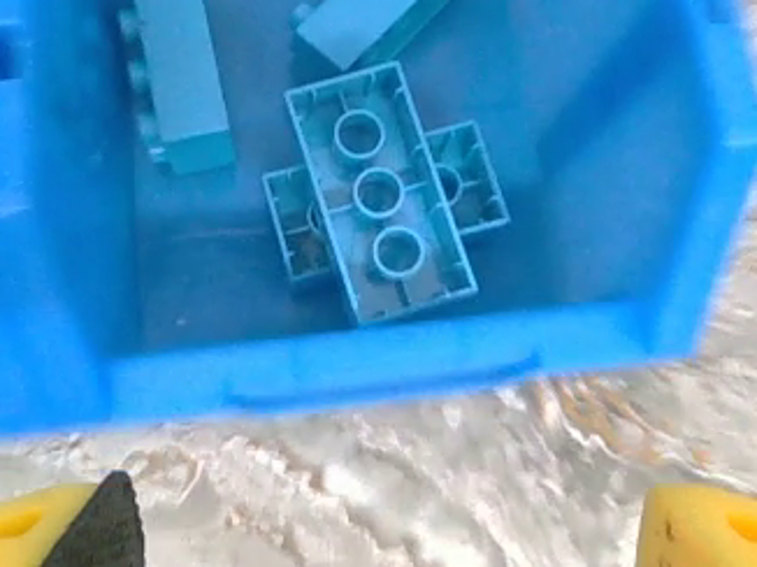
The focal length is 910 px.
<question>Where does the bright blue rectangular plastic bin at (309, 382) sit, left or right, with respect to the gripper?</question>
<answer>Left</answer>
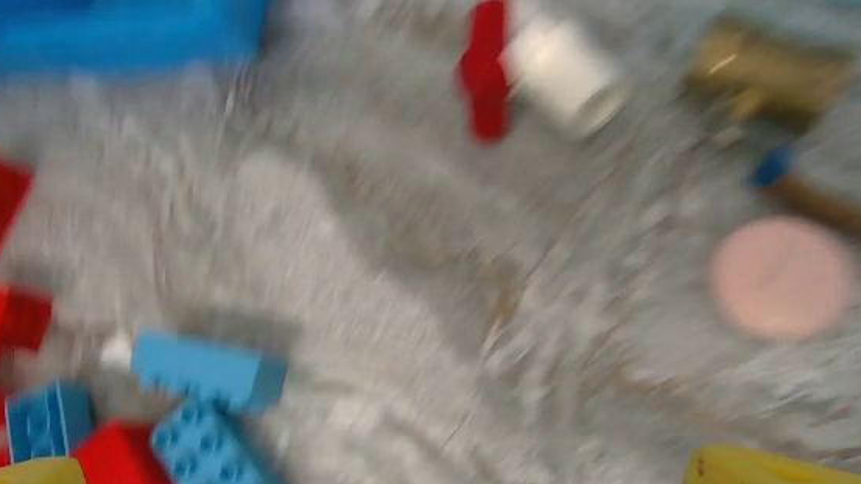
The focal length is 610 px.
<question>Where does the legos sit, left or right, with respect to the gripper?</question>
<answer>Left</answer>
